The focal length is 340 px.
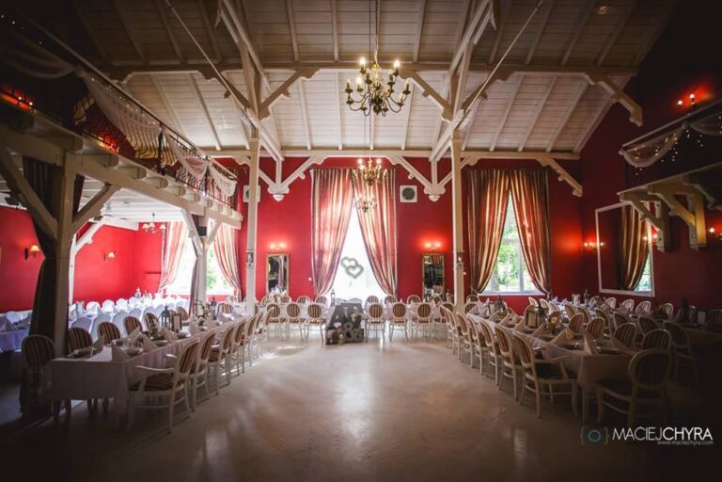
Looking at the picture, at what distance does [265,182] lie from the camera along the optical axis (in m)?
11.7

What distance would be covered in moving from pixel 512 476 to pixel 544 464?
425 millimetres

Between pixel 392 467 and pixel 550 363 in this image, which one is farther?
pixel 550 363

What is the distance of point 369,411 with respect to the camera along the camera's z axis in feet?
14.1

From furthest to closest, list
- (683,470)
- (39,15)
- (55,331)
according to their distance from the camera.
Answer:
(39,15), (55,331), (683,470)

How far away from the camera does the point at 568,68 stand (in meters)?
8.86

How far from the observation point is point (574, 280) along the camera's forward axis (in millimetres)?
11492

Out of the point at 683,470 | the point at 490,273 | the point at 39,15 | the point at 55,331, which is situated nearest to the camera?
the point at 683,470

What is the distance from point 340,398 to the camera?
4.74m

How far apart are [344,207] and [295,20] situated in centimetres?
553

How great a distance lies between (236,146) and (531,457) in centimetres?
1149

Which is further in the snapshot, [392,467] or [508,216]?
[508,216]

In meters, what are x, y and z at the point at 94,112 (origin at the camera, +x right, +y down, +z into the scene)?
(-5.12, -2.47, 6.54)

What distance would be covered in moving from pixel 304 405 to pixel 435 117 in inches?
357

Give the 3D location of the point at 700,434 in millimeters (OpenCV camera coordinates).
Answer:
(3649, 2074, 3654)

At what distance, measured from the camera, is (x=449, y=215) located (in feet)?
38.8

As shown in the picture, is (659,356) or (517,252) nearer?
(659,356)

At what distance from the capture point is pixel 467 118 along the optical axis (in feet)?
28.7

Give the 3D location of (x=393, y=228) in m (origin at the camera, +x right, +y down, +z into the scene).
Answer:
(1.11, -0.43, 11.63)

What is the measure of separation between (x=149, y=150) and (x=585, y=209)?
12854 millimetres

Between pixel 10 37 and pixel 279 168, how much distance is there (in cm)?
790

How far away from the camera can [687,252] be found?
25.0ft

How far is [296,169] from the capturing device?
38.1ft
